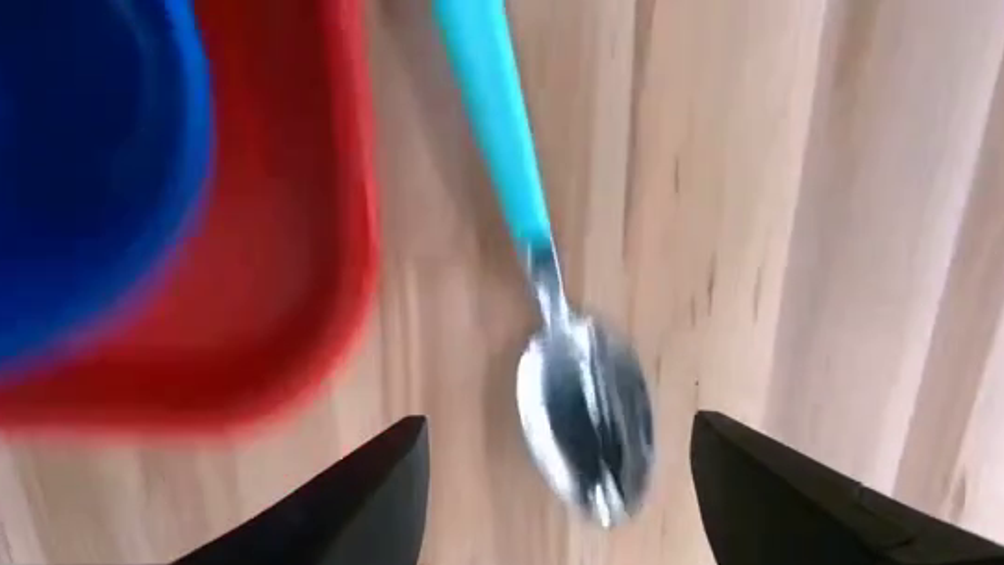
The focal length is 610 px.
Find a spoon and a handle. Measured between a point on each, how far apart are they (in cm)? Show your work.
Spoon: at (584, 404), depth: about 18.2 cm
Handle: at (473, 39), depth: about 14.4 cm
Difference across the image: about 9.7 cm
Depth difference = 18.2 - 14.4 = 3.8 cm
Total distance = sqrt(difference across the image^2 + depth difference^2) = sqrt(9.7^2 + 3.8^2) = 10.4 cm
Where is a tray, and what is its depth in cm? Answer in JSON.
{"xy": [225, 349], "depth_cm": 18.3}
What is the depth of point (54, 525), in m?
0.216
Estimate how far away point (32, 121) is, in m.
0.154
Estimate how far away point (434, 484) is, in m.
0.201
